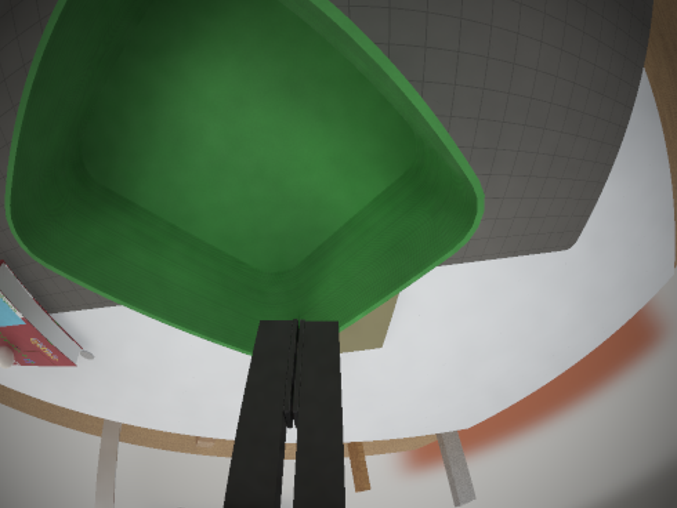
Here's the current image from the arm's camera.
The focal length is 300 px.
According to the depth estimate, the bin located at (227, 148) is fourteen centimetres from the camera.
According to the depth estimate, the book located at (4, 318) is fifteen centimetres from the camera.
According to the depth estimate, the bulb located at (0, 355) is sixteen centimetres from the camera.
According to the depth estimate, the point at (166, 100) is eleven centimetres from the camera.
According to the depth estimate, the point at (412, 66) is thirteen centimetres from the camera.
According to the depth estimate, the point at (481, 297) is twenty-seven centimetres from the camera.
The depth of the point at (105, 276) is eleven centimetres.
